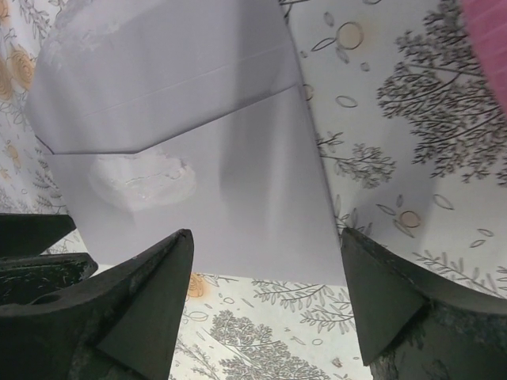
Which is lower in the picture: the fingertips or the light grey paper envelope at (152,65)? The fingertips.
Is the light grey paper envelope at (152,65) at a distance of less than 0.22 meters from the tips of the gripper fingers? Yes.
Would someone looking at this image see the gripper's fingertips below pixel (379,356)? No.
